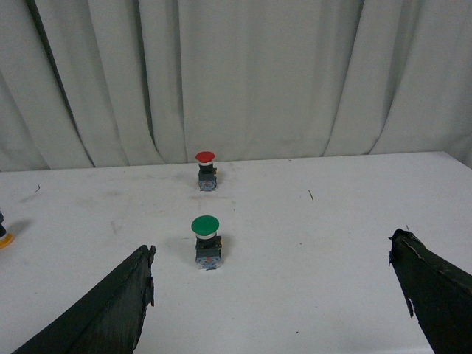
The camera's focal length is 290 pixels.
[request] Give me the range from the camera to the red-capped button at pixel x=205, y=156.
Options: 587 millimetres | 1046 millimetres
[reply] 587 millimetres
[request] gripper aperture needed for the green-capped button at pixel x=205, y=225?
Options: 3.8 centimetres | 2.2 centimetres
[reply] 3.8 centimetres
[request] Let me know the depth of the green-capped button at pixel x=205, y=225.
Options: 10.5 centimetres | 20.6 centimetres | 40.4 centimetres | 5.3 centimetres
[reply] 40.4 centimetres
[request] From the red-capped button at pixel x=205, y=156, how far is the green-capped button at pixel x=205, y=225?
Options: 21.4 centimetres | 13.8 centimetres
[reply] 21.4 centimetres
